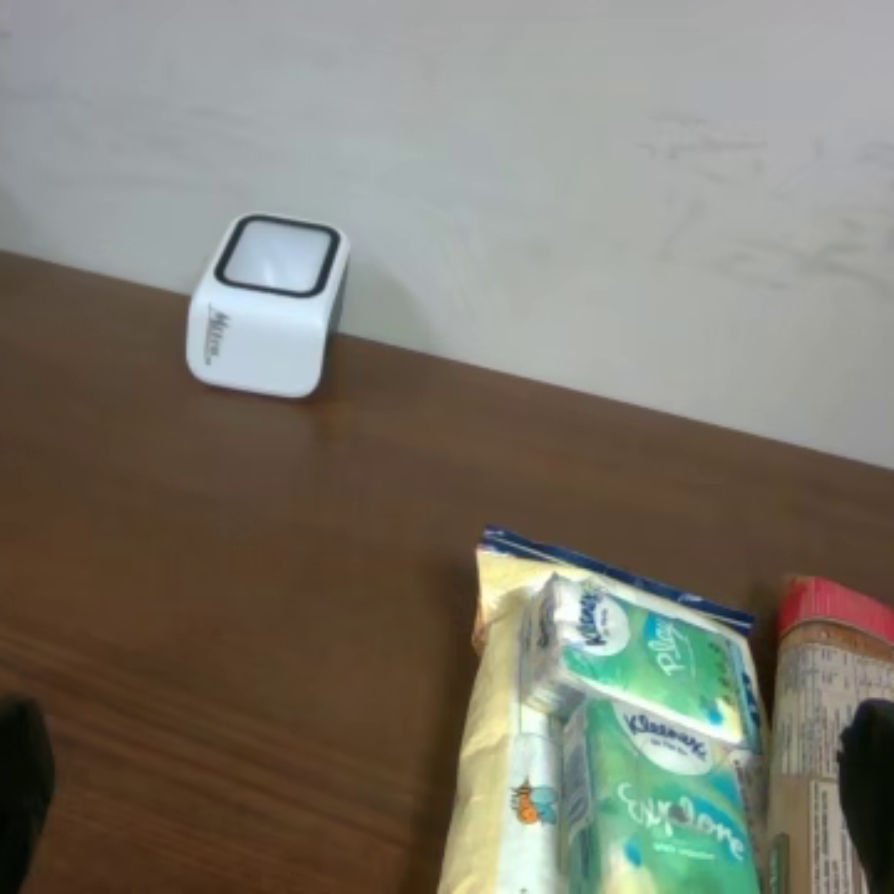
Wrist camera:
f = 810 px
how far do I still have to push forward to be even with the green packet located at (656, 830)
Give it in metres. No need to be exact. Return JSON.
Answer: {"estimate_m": 0.09}
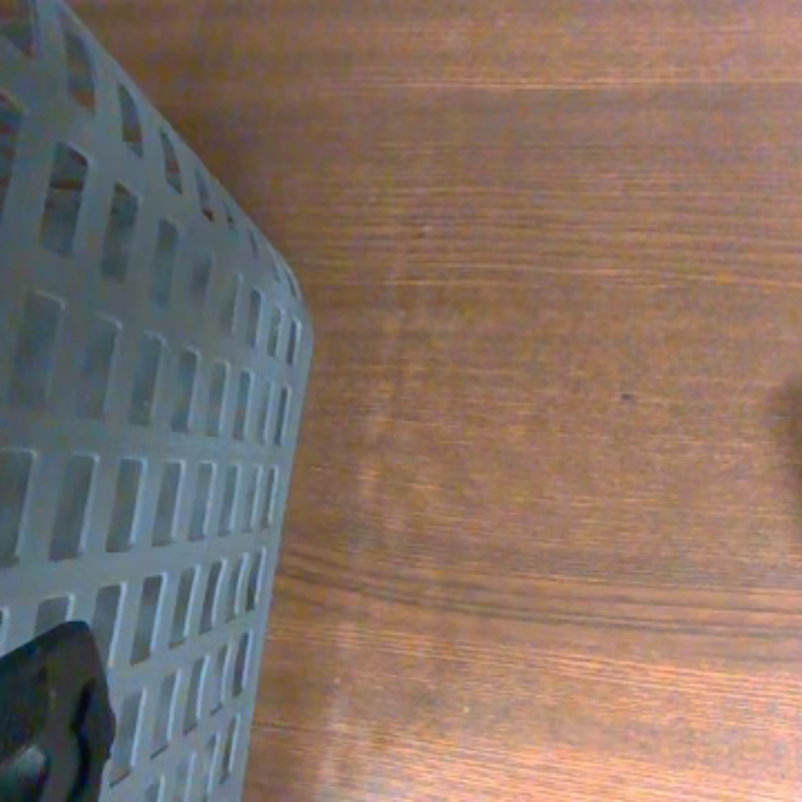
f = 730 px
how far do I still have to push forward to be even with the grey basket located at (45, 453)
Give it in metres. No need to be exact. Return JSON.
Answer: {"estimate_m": 0.08}
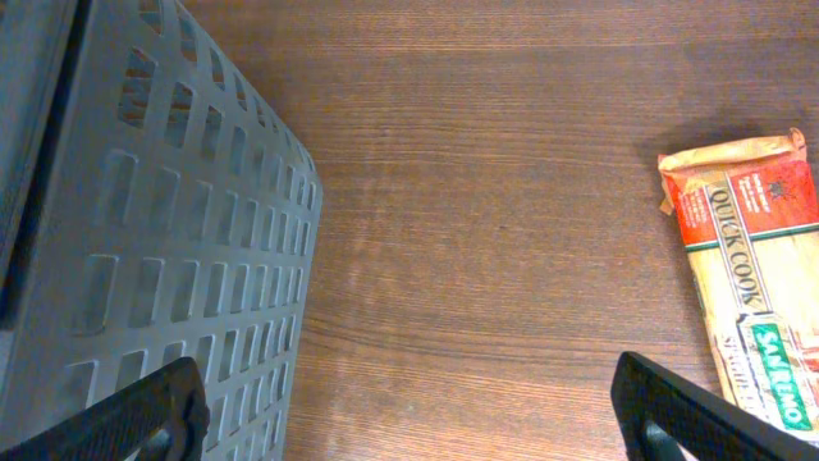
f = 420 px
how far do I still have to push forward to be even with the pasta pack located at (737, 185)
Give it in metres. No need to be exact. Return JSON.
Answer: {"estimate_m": 0.21}
